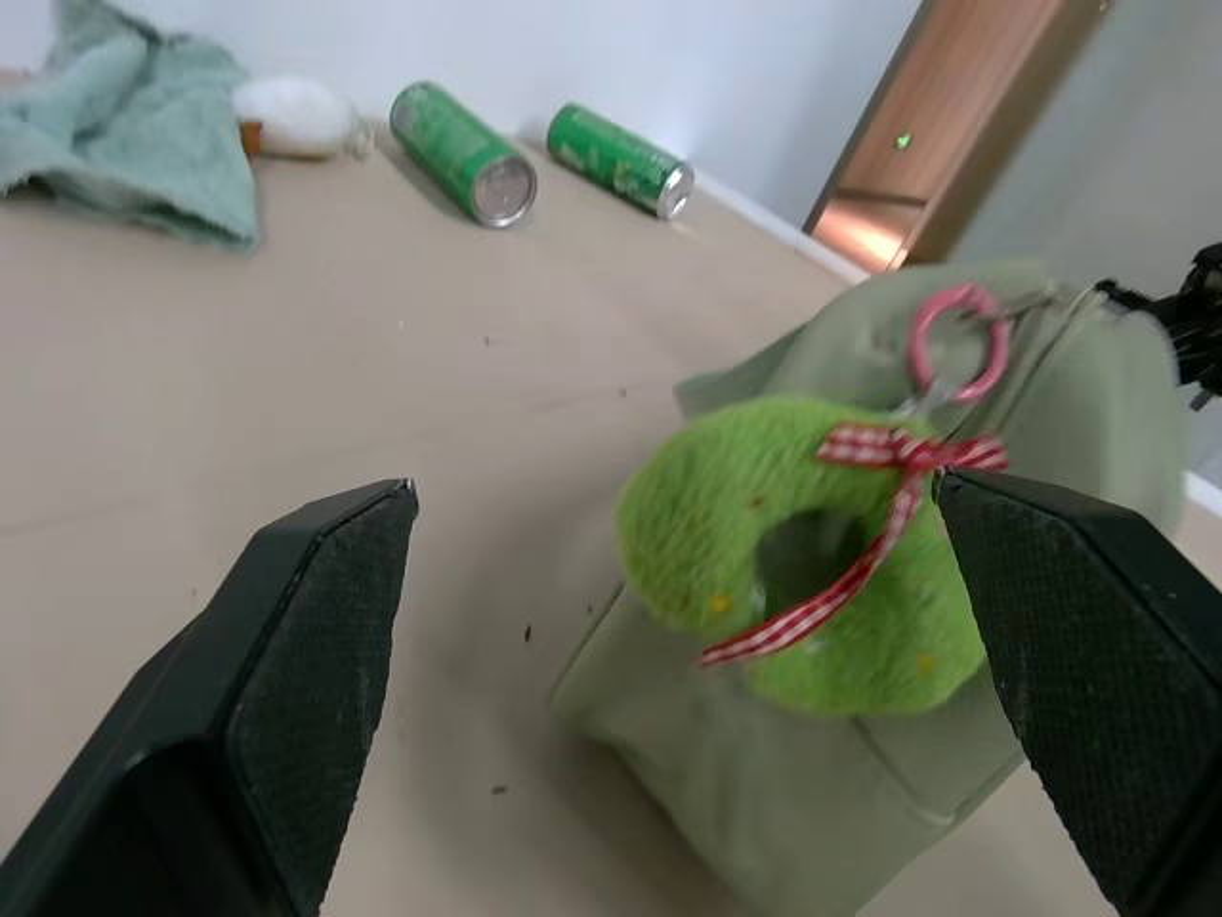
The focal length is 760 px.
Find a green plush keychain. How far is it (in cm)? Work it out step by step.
Pixel: (783, 535)
Opposite edges: (789, 707), (819, 401)
Size in the image = sqrt((819 - 789)^2 + (707 - 401)^2) = 307 px
Actual size: about 5.8 cm
Depth = focal length * actual size / size in the image = 760 * 5.8 / 307 = 14.4 cm
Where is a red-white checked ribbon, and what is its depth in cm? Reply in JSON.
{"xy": [871, 447], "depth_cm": 13.0}
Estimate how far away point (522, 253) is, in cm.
50.5
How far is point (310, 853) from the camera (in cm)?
6.6
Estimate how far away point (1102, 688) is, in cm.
6.8
